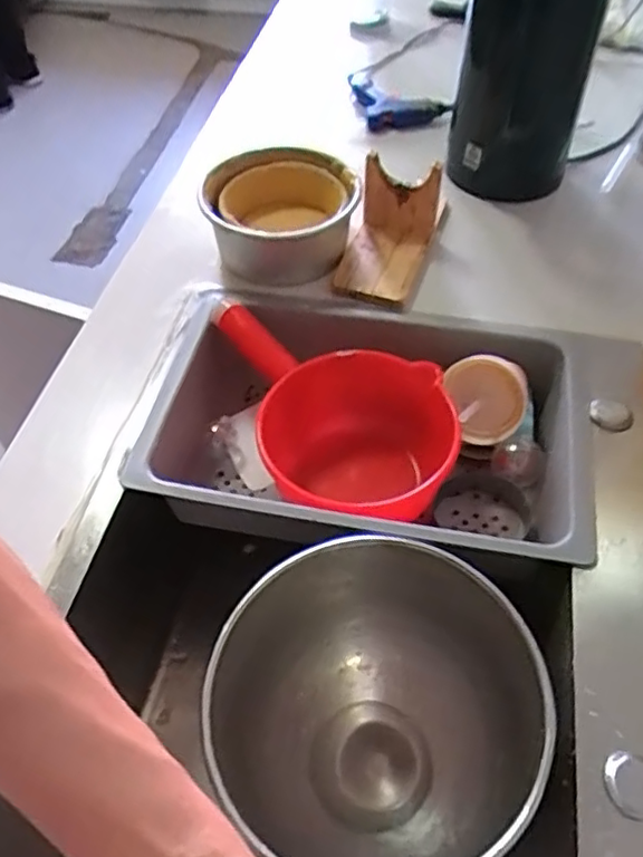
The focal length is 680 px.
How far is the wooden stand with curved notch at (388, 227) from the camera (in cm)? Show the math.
Endpoints: (436, 162), (397, 304)
Actual size: about 15.1 cm
Size in pixels = sqrt((436 - 397)^2 + (304 - 162)^2) = 147 px
Depth = focal length * actual size / size in pixels = 680 * 15.1 / 147 = 69.9 cm
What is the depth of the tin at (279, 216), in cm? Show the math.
Endpoints: (197, 202), (360, 202)
Actual size: about 17.5 cm
Size in pixels = 360 - 197 = 163 px
Depth = focal length * actual size / size in pixels = 680 * 17.5 / 163 = 73.0 cm
